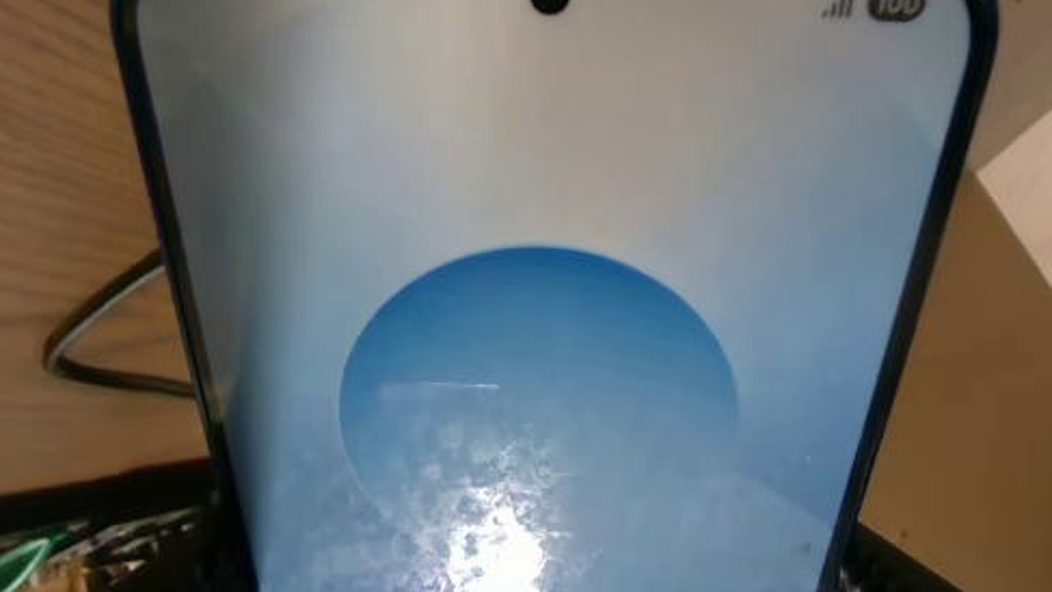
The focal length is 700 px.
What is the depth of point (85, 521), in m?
0.408
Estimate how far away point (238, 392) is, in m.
0.075
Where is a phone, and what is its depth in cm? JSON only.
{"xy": [556, 156], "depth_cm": 6.4}
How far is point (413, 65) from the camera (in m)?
0.061
